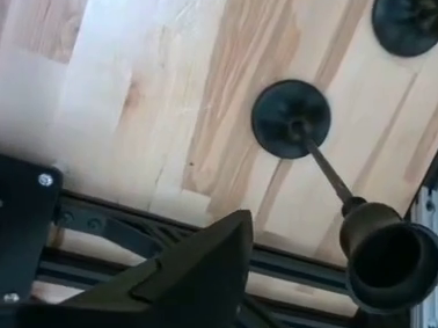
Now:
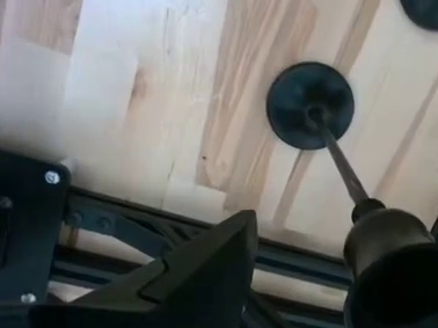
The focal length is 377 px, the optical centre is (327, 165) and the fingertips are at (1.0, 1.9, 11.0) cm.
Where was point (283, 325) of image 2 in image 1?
[277, 324]
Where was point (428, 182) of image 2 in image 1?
[394, 189]
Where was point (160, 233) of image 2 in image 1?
[149, 234]
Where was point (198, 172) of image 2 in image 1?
[185, 177]
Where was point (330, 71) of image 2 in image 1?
[310, 88]
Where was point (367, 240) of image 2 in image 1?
[358, 225]
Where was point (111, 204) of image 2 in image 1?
[101, 206]
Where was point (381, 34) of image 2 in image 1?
[356, 57]
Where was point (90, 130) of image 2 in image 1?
[83, 136]
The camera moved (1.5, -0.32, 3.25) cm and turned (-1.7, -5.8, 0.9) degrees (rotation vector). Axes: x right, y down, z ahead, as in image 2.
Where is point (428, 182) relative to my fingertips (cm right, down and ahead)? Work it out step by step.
In image 1: (394, 189)
Lens distortion: small
Without the rotation = (394, 189) rotated by (1.7, 5.8, -0.9) degrees = (434, 177)
Shift in x = 434 - 428 = 6 px, too small to triangulate
Depth by eye ≈ 34.7 cm
Right of the camera = (x - centre x) × depth / focal length = (428 - 327) × 34.7 / 377 = 9.3 cm
Down from the camera = (y - centre y) × depth / focal length = (182 - 165) × 34.7 / 377 = 1.6 cm
From the fingertips = (right, down, depth) - fingertips = (9.3, 1.6, 34.7) - (1.0, 1.9, 11.0) = (8.3, -0.3, 23.7) cm
Is that point where the fingertips would close? no
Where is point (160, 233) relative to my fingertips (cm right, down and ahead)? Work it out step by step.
In image 1: (149, 234)
Lens distortion: small
Without the rotation = (149, 234) rotated by (1.7, 5.8, -0.9) degrees = (195, 222)
Shift in x = 195 - 160 = 35 px
Pixels from centre = 195 - 327 = -132 px
Depth = (focal length × move right - pixels from centre × move ahead) / shift = (377 × 1.5 - (-132) × 3.25) / 35 = (565.5 - (-429)) / 35 = 994.5 / 35 = 28.4 cm
Right of the camera = (x - centre x) × depth / focal length = (160 - 327) × 28.4 / 377 = -12.6 cm
Down from the camera = (y - centre y) × depth / focal length = (233 - 165) × 28.4 / 377 = 5.1 cm
From the fingertips = (right, down, depth) - fingertips = (-12.6, 5.1, 28.4) - (1.0, 1.9, 11.0) = (-13.6, 3.2, 17.4) cm
Is that point where the fingertips would close? no
